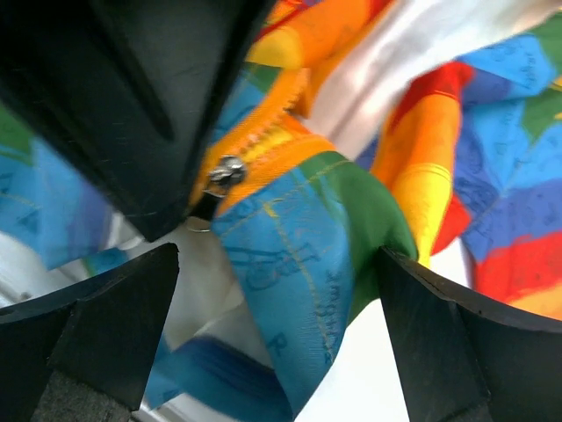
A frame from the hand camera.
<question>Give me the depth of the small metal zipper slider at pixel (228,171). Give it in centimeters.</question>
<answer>The small metal zipper slider at pixel (228,171) sits 11.0 cm from the camera.</answer>
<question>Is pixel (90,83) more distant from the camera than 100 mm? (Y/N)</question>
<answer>N</answer>
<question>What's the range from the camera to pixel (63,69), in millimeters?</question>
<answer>The z-distance from the camera to pixel (63,69) is 68 mm.</answer>
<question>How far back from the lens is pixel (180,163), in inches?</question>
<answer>Looking through the camera, pixel (180,163) is about 3.8 in away.</answer>
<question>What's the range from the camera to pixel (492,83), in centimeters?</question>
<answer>The estimated depth of pixel (492,83) from the camera is 24.6 cm.</answer>
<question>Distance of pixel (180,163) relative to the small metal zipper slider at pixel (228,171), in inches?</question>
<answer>distance from the small metal zipper slider at pixel (228,171) to pixel (180,163) is roughly 0.7 in</answer>
